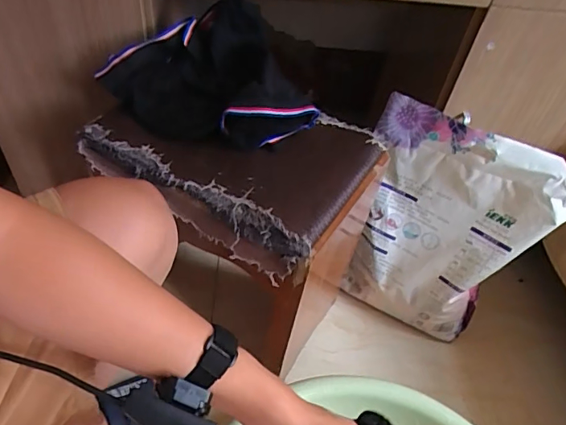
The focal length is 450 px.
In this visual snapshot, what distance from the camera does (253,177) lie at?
577mm

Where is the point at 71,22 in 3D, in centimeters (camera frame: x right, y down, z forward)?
(-31.0, -27.7, 64.7)

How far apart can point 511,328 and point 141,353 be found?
884mm

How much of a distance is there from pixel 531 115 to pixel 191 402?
2.427ft

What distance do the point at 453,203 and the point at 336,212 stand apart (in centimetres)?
34.7

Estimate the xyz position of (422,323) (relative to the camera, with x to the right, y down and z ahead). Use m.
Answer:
(0.275, 0.219, 0.919)

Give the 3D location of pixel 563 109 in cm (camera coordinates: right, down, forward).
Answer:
(46.6, -17.2, 78.5)

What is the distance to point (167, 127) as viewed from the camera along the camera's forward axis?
0.641 meters

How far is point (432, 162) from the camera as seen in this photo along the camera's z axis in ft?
2.628

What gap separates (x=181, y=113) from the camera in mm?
639

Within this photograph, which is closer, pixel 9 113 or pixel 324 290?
pixel 9 113

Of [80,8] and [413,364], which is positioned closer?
[80,8]

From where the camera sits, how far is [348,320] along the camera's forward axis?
95.3cm

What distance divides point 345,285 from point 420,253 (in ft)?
0.598

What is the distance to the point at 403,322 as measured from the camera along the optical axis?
956 mm

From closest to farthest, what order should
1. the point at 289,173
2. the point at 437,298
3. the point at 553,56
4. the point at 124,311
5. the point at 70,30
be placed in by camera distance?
the point at 124,311
the point at 289,173
the point at 70,30
the point at 553,56
the point at 437,298

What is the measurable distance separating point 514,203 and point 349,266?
13.13 inches

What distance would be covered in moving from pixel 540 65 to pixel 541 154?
5.40 inches

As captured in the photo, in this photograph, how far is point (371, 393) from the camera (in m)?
0.660

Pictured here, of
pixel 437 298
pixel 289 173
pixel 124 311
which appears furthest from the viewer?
pixel 437 298

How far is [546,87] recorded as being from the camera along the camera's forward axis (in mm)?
756

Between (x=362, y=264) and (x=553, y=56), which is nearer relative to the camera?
(x=553, y=56)

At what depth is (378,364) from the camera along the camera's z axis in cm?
90.3
